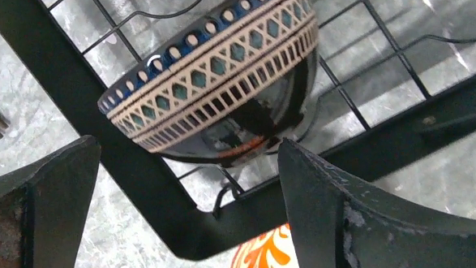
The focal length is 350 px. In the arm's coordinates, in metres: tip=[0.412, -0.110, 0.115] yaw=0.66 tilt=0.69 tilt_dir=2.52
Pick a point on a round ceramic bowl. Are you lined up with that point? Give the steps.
Round ceramic bowl: pixel (206, 104)
Where the gripper would land if it went straight down: (187, 143)
Gap right in the image ≈ 0.012 m
Gap up in the image ≈ 0.022 m
Image right, in the arm's axes = (cos(yaw), sin(yaw)) = (cos(0.66), sin(0.66)) = (0.790, 0.613)
Image up, in the arm's axes = (-sin(yaw), cos(yaw)) = (-0.613, 0.790)
Move = gap right × image right + gap up × image up = 0.012 × (0.790, 0.613) + 0.022 × (-0.613, 0.790) = (-0.004, 0.025) m
Goal = tip + move = (0.412, -0.110) + (-0.004, 0.025) = (0.408, -0.085) m
Length of the move = √((-0.004)² + 0.025²) = 0.025 m
Lined up (within 0.02 m)? 0.025 ≥ 0.02, so no
